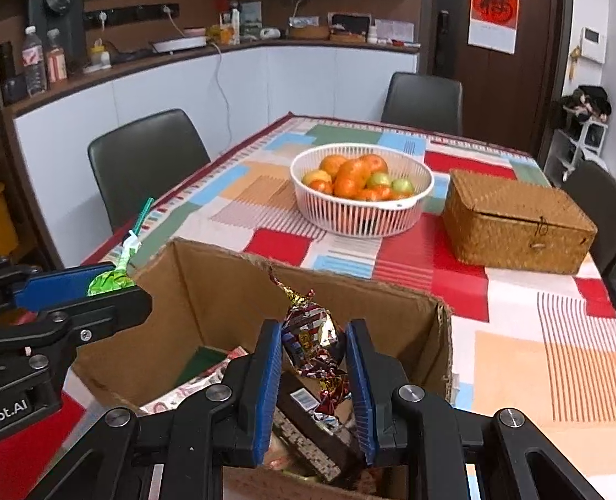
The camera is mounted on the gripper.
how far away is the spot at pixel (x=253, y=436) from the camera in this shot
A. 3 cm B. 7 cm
B. 7 cm
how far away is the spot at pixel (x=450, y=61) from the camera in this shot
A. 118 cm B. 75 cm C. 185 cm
C. 185 cm
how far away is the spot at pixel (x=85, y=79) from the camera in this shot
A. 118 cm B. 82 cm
B. 82 cm
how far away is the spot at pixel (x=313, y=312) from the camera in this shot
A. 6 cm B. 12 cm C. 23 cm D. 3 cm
B. 12 cm
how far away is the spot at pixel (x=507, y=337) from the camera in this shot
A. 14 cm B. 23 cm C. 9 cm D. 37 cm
D. 37 cm
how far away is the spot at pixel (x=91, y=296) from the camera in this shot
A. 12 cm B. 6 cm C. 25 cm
A. 12 cm
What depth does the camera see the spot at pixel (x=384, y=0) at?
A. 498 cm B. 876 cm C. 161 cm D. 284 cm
C. 161 cm
